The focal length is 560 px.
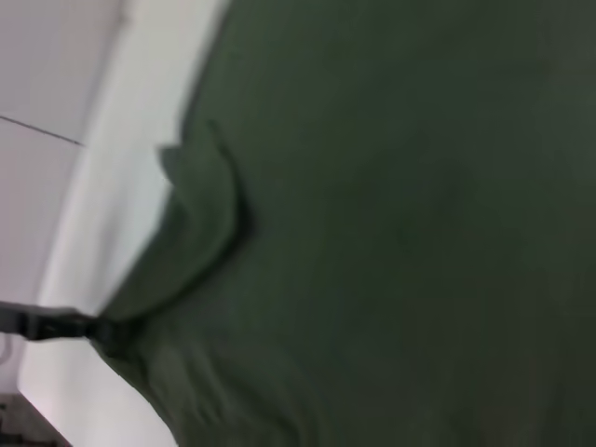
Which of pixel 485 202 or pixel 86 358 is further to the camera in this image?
pixel 86 358

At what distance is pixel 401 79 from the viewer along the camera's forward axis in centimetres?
39.5

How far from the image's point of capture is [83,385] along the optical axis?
0.673 meters

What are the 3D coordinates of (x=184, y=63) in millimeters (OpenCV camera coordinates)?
(-140, -192, 672)

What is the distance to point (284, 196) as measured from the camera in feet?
1.513

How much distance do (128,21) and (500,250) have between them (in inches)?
28.88

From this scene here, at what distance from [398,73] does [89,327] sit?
39.5 cm

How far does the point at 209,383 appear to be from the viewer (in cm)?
47.8

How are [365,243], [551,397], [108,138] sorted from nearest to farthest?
[551,397] < [365,243] < [108,138]

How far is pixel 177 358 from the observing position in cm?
52.1

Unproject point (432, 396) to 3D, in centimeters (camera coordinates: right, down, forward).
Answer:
(7.3, 9.7, 32.0)

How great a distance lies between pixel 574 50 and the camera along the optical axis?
0.302m

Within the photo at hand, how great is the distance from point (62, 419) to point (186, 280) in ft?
0.989

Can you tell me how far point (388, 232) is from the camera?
0.370 metres

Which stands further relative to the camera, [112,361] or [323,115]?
[112,361]

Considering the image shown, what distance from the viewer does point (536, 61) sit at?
1.046 ft

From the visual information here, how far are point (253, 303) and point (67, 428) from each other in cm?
37.4

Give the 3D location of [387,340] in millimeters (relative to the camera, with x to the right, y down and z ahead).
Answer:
(53, 72, 351)

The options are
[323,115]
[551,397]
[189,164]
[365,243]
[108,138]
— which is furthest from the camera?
[108,138]

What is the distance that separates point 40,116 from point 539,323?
80.9cm

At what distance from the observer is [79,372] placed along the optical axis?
0.690m

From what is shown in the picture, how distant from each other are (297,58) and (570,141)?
10.70 inches

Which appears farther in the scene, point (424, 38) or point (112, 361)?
point (112, 361)
